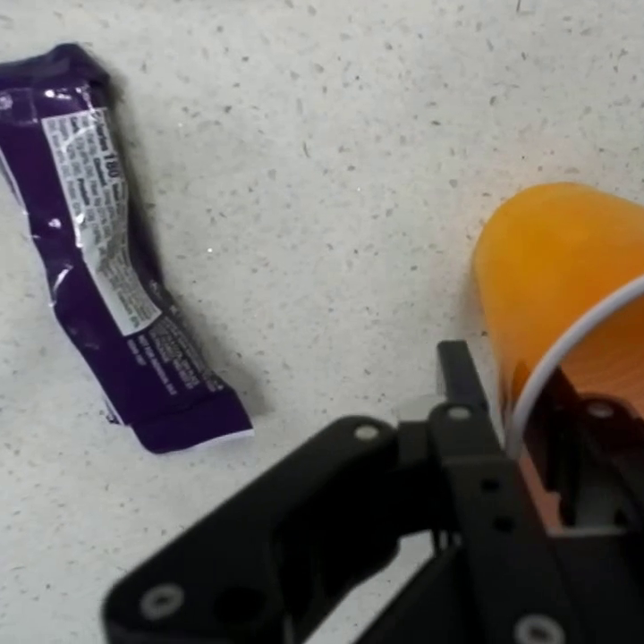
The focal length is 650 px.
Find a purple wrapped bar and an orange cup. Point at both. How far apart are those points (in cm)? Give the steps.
Purple wrapped bar: at (75, 241), depth ≈ 20.0 cm
Orange cup: at (558, 259), depth ≈ 15.5 cm
Difference across the image ≈ 13.6 cm
Depth difference = 20.0 − 15.5 = 4.5 cm
Distance = √(difference across the image² + depth difference²) = √(13.6² + 4.5²) = 14.3 cm
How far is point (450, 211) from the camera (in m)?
0.237
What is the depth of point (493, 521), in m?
0.089
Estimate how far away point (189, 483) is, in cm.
28.3
